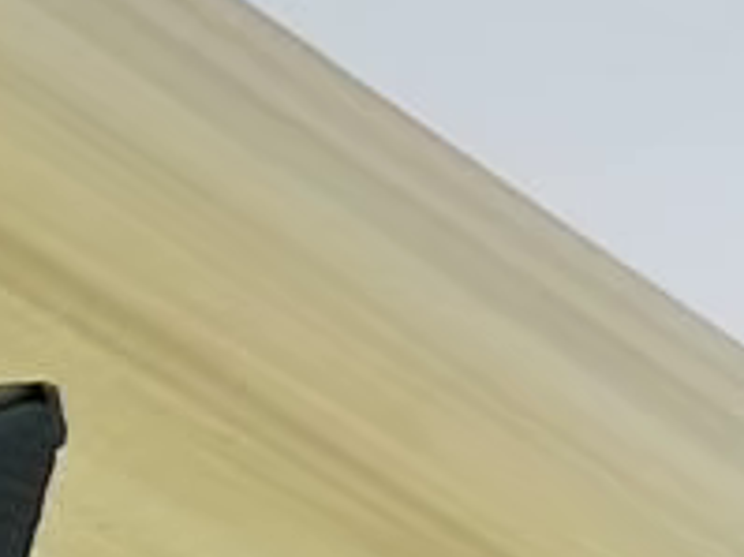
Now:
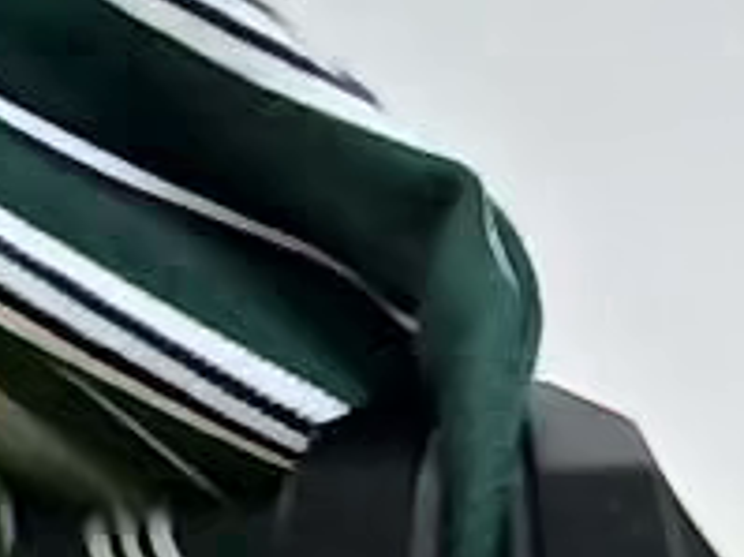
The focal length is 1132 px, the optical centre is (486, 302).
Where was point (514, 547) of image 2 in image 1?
on the gripper
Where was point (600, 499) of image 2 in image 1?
on the gripper
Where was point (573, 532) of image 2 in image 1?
on the gripper
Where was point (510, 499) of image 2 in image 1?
on the gripper
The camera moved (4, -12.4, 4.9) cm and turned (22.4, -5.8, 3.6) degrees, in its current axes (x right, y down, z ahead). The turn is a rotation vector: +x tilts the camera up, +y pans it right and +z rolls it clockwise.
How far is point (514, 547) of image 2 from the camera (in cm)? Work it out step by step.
Match in image 1: it moves with the camera, so can't triangulate
Depth ≈ 7.0 cm
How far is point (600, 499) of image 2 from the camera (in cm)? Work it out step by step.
Match in image 1: it moves with the camera, so can't triangulate
Depth ≈ 7.3 cm
